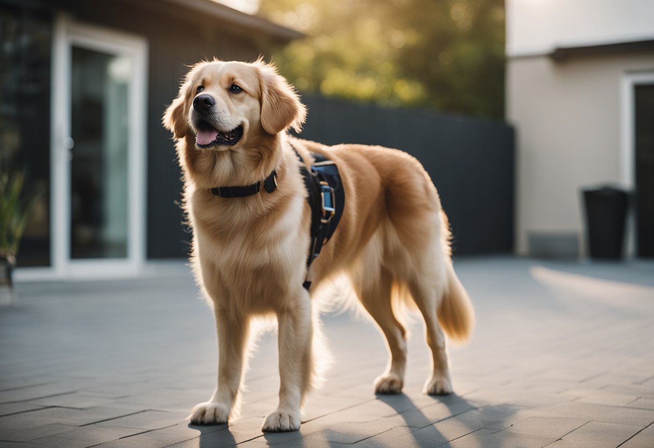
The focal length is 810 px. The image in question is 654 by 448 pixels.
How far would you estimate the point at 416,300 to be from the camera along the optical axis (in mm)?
4344

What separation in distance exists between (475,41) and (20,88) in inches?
1140

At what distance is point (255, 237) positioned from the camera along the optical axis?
3420 millimetres

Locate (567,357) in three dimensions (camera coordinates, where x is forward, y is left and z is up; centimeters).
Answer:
(516, -153, -85)

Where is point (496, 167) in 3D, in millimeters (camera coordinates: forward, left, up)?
(16016, -3361, 1124)

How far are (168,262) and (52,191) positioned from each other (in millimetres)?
1960

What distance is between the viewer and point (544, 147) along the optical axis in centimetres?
1633

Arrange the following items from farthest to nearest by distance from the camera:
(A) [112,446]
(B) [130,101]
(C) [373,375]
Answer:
1. (B) [130,101]
2. (C) [373,375]
3. (A) [112,446]

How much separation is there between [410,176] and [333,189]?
66 cm

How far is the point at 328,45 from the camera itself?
38.8m

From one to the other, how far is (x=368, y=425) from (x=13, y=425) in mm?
1468

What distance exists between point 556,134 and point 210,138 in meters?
13.8

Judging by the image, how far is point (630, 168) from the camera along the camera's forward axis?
15.2 meters

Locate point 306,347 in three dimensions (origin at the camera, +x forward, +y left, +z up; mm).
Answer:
(3551, 91, -540)

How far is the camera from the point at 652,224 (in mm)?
14828

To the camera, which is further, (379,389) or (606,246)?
(606,246)

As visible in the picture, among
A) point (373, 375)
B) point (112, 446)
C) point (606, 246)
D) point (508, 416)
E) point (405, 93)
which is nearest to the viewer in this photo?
point (112, 446)

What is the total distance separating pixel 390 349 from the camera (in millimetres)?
4414

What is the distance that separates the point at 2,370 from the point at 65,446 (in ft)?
6.01

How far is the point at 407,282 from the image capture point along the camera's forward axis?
4.35 metres

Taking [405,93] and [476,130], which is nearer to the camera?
[476,130]

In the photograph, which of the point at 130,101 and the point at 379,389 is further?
the point at 130,101

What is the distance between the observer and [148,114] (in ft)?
35.4
